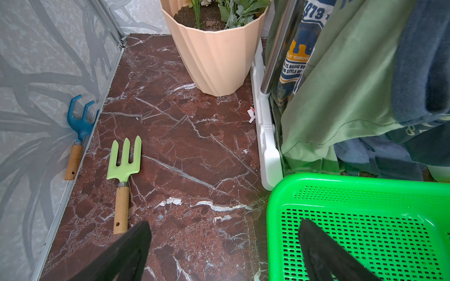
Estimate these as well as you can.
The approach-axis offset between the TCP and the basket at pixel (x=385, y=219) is 15 cm.
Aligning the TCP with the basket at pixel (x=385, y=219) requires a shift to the right.
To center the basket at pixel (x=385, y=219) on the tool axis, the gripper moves 32 cm right and 18 cm down.
